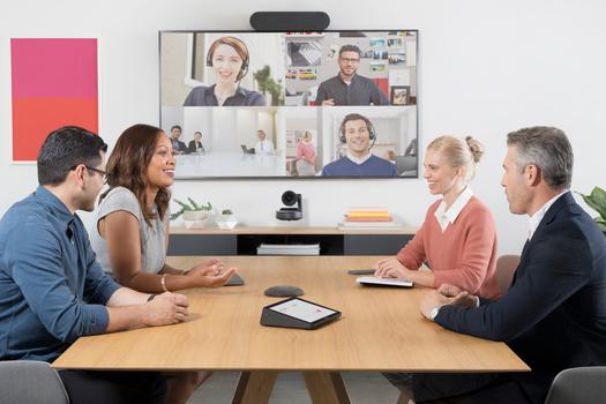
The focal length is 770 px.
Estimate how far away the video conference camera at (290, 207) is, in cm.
497.3
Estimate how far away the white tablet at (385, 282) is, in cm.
298.4
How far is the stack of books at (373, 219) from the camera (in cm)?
485.9
